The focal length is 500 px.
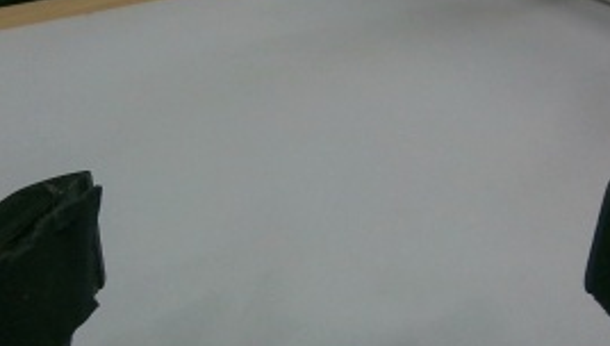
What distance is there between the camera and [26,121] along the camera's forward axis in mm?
270

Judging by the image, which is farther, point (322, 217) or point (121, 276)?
point (322, 217)

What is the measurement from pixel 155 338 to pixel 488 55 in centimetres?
28.1

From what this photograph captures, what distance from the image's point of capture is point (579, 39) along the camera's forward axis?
0.364m

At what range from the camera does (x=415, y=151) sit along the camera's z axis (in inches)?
10.25

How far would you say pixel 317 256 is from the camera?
0.206 metres

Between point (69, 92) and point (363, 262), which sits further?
point (69, 92)

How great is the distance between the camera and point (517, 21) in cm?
38.4

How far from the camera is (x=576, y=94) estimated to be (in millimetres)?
307

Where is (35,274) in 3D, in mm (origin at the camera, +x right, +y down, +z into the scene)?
(-38, 14, 68)

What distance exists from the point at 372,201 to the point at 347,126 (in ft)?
0.194

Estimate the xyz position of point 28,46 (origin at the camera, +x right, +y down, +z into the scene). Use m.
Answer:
(-0.191, -0.087, 0.336)

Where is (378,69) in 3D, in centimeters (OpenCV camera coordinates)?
(4.8, -6.7, 32.3)

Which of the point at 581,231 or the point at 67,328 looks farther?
the point at 581,231

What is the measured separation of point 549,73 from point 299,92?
16.6 cm

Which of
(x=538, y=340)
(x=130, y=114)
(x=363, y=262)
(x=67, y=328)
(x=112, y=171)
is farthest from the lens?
(x=130, y=114)

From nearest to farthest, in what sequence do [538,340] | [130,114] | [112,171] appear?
[538,340]
[112,171]
[130,114]

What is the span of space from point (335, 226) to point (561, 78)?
20.1 centimetres

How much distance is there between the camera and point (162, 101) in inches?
11.40

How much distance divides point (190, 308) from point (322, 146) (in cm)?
11.2

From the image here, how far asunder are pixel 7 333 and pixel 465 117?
26.3cm

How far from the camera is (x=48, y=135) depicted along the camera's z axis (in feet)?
0.858

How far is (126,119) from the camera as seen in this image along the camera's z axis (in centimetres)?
27.4
